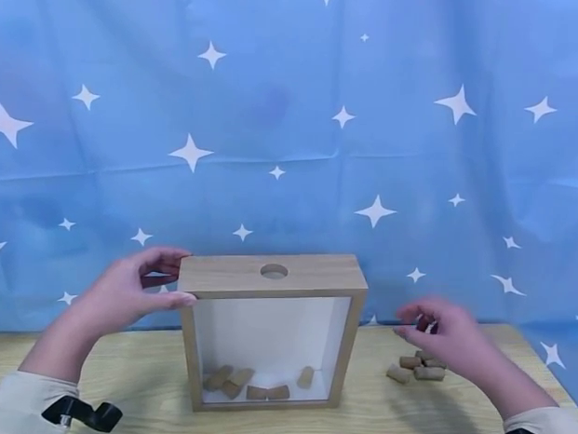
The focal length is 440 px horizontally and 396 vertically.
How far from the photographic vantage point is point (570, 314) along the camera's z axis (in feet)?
2.383

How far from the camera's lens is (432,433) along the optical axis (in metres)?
0.627

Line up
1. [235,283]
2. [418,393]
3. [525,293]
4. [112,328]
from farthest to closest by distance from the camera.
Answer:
[525,293] > [418,393] > [235,283] > [112,328]

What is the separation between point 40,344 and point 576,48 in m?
0.659

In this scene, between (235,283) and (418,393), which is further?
(418,393)

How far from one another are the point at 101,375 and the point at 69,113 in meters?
0.448

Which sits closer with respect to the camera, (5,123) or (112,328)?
(112,328)

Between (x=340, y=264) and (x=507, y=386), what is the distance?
0.236 m

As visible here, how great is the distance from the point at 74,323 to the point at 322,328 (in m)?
0.360

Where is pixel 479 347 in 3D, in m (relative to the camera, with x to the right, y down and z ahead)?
(0.219, 0.168, 0.509)

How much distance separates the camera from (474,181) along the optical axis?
2.224 ft

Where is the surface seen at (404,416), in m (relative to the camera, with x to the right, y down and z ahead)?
(0.175, 0.339, 0.652)

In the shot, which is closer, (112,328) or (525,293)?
(112,328)

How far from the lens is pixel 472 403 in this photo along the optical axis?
2.222 feet

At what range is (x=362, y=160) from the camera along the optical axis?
676 mm

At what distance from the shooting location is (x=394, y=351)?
771 millimetres

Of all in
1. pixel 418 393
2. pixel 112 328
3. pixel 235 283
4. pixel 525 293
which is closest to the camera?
pixel 112 328

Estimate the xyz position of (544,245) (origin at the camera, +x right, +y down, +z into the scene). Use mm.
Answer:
(372, 49, 672)

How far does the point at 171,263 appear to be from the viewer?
555 mm

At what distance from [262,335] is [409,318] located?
0.712ft

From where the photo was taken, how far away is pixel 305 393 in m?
0.652

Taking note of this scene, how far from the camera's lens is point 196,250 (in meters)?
0.711

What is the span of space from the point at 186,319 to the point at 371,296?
0.398 meters
